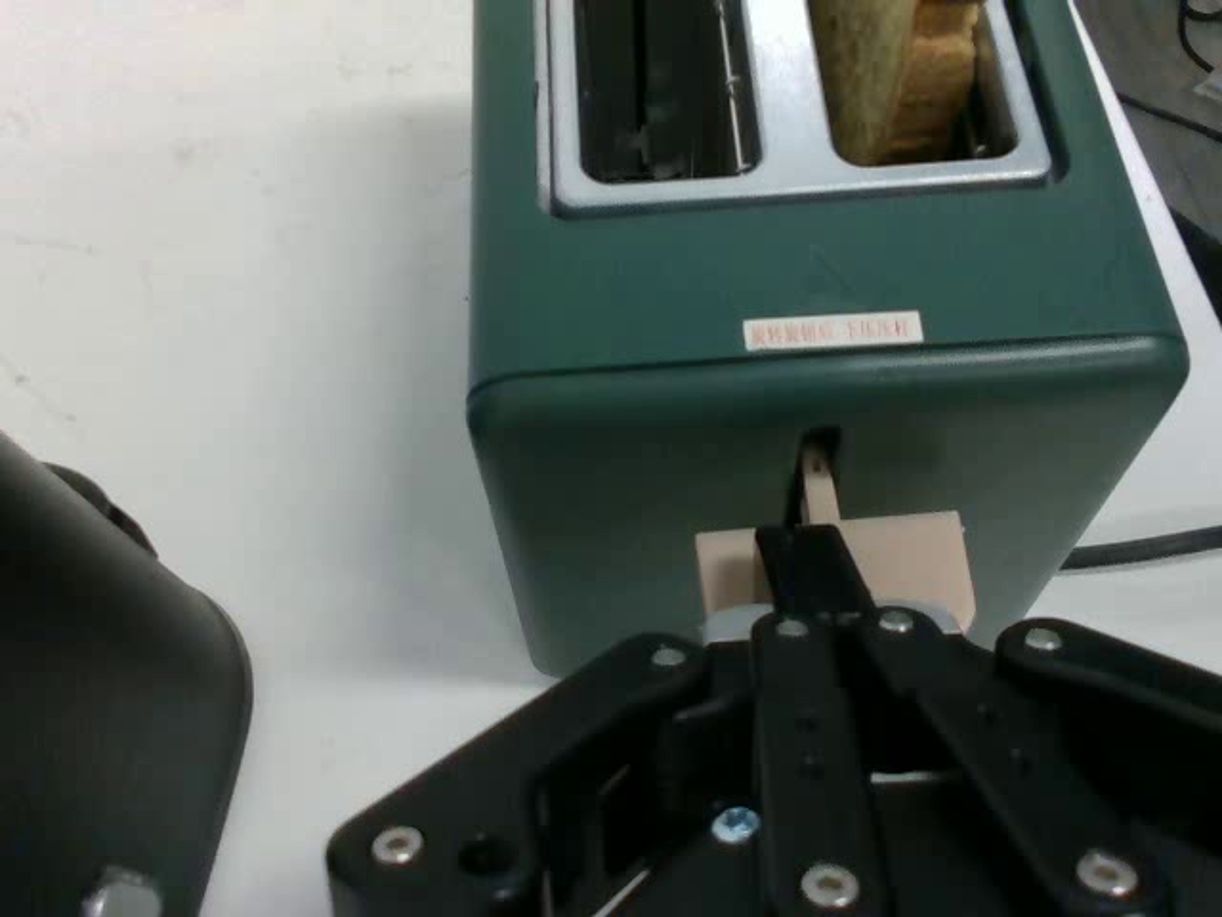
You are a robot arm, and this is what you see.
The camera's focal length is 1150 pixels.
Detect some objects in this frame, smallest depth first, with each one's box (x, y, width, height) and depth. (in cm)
1. green toaster: [468, 0, 720, 674]; 20.4 cm
2. bread slice: [810, 0, 171, 166]; 23.4 cm

